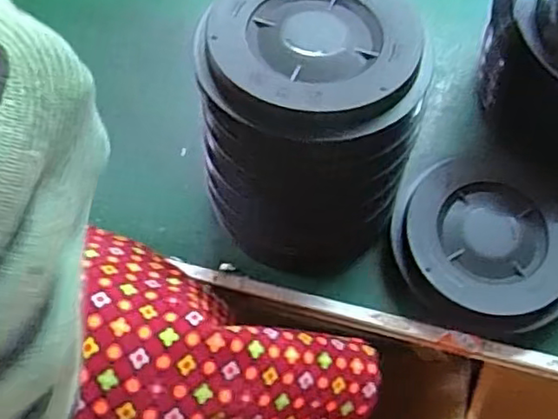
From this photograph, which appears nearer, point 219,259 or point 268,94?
point 268,94

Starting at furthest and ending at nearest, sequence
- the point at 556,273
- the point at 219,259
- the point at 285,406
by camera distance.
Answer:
1. the point at 219,259
2. the point at 556,273
3. the point at 285,406

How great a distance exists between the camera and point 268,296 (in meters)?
0.405

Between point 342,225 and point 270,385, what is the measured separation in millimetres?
136

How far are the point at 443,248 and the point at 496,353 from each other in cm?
7.3

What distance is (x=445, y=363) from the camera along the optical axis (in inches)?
16.72

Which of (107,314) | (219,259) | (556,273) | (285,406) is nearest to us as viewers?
(107,314)

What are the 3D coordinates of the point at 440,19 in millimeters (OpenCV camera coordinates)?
(130, -153, 497)

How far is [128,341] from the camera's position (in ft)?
0.902

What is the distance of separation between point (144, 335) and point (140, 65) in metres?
0.275

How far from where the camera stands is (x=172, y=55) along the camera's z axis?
0.495 m

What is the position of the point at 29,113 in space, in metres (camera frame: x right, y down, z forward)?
(-0.048, -0.018, 0.121)

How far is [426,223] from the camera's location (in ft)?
1.304

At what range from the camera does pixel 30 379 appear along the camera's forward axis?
0.134 m

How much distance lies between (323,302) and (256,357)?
10.9 centimetres

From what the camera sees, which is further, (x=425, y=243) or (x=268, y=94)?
(x=425, y=243)

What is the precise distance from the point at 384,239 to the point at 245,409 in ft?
0.511

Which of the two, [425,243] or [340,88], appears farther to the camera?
[425,243]

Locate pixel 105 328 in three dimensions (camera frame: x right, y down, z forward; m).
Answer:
(-0.075, 0.051, 0.273)

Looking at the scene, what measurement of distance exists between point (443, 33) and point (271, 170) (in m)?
0.200

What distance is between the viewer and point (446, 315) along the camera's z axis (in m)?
0.390

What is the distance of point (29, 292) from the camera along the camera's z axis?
12.7 centimetres

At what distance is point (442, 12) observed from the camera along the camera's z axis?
49.9 centimetres
